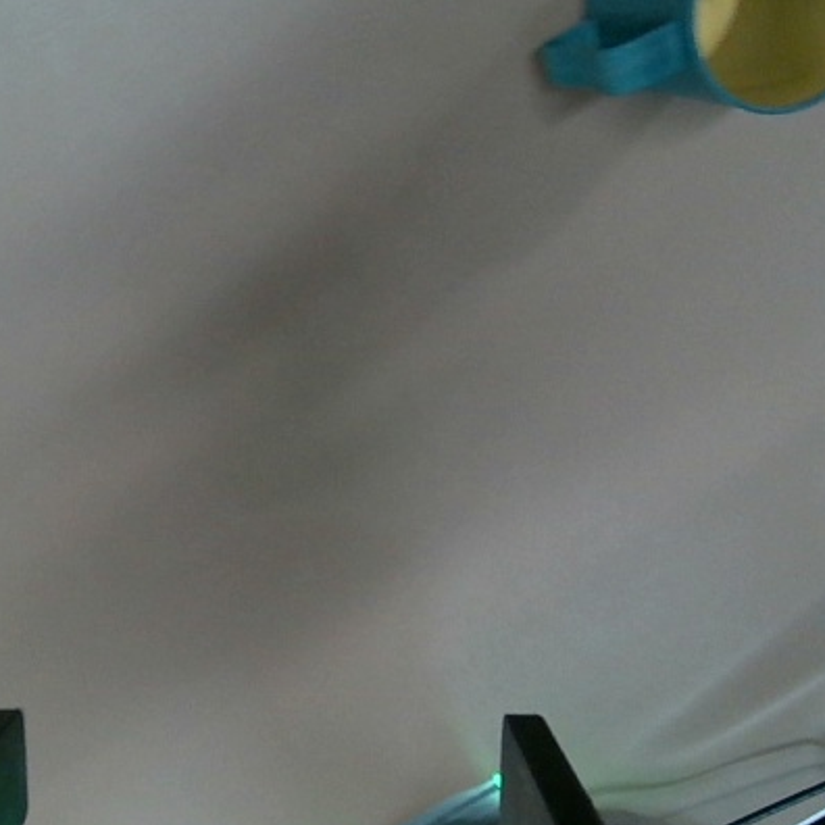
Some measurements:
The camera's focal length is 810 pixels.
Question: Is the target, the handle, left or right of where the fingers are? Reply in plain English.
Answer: Going by the photo, right.

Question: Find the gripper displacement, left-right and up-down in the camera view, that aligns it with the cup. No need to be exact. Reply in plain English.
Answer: 20 cm right and 22 cm up should do it.

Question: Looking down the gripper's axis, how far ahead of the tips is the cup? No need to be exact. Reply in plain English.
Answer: That'd be 21 cm.

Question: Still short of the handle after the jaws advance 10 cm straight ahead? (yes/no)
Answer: yes

